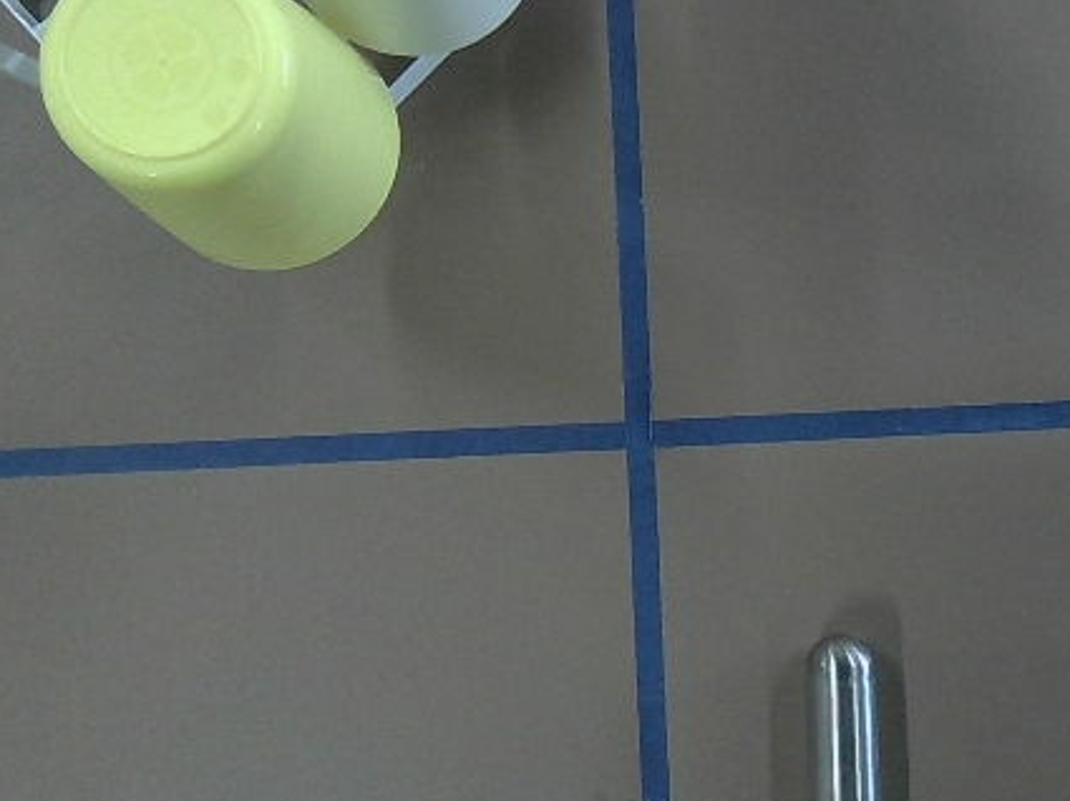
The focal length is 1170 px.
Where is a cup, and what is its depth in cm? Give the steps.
Pixel: (232, 117)
Edges: (139, 208), (296, 5)
Size in the image = sqrt((296 - 139)^2 + (208 - 5)^2) = 257 px
Physical size: about 6.1 cm
Distance = focal length * physical size / size in the image = 1170 * 6.1 / 257 = 27.8 cm
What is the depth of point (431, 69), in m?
0.416
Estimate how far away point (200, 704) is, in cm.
41.3
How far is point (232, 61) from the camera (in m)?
0.262
